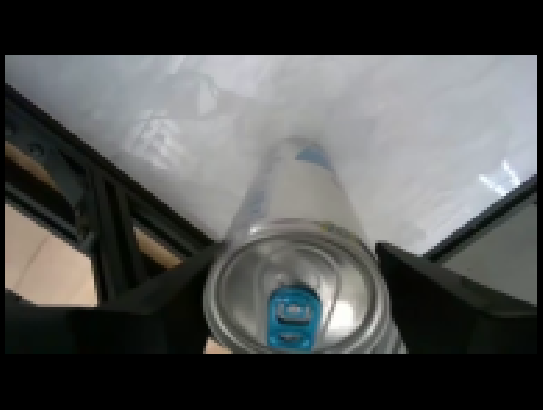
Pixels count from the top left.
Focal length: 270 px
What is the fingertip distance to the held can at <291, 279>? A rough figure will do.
3cm
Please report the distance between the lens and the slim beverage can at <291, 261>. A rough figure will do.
8cm
